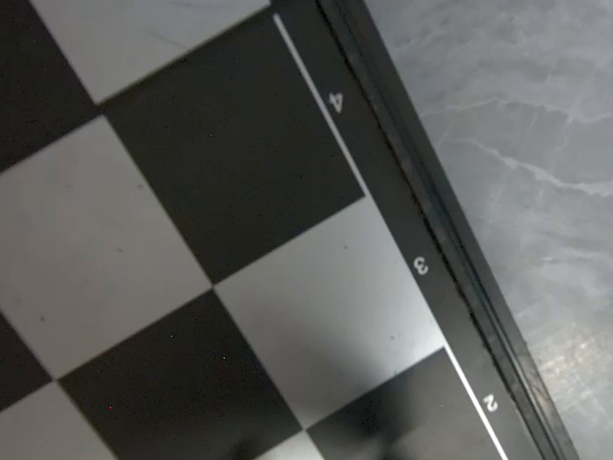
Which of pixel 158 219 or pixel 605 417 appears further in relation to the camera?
pixel 605 417

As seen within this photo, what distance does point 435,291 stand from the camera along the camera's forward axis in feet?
0.331

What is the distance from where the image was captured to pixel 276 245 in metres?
0.101

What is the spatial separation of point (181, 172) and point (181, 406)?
0.046m

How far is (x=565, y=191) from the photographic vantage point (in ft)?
0.377

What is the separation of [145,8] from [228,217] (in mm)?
37

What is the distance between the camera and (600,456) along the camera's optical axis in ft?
0.421

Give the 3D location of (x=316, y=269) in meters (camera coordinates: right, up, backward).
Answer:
(0.003, -0.008, -0.102)

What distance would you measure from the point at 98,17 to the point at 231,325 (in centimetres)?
5.8

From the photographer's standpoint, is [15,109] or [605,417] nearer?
[15,109]

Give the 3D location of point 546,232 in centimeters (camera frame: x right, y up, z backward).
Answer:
(6.3, -0.1, -11.7)

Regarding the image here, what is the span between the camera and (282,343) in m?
0.105

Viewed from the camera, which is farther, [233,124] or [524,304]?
[524,304]

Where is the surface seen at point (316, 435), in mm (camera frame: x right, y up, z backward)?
(3, -43, -109)

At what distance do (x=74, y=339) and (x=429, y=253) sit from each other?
73 millimetres

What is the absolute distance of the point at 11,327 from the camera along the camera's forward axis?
0.108 m

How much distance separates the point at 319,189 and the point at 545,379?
83 millimetres

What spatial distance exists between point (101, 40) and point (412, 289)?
73 mm

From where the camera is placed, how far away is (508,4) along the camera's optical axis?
0.108 meters

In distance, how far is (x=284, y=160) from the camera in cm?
9.8

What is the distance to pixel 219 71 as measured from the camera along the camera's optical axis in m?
0.096
